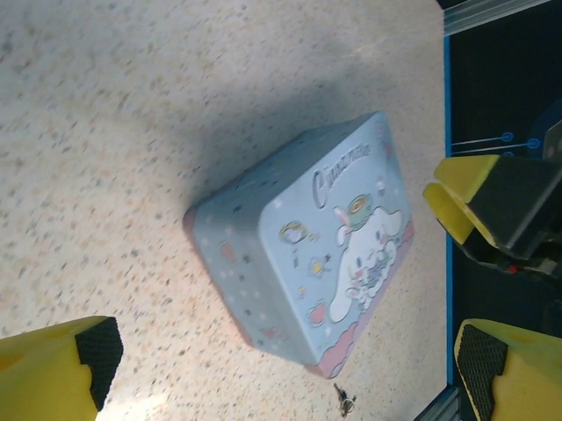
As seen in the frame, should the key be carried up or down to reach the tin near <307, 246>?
up
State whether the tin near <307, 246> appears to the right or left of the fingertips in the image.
right
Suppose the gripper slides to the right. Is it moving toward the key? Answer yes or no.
Yes.
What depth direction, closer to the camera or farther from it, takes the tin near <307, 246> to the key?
farther
